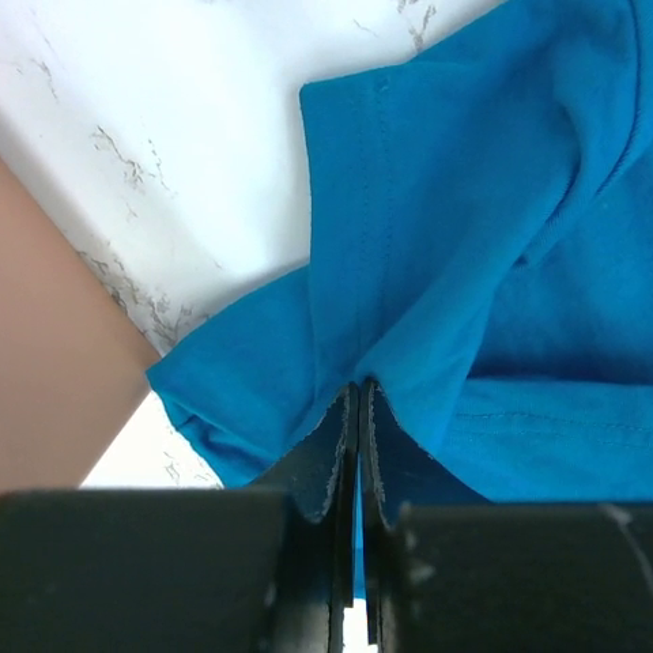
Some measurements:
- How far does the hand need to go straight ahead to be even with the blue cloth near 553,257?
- ~2.8 cm
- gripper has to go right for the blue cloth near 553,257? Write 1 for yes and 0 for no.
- 1
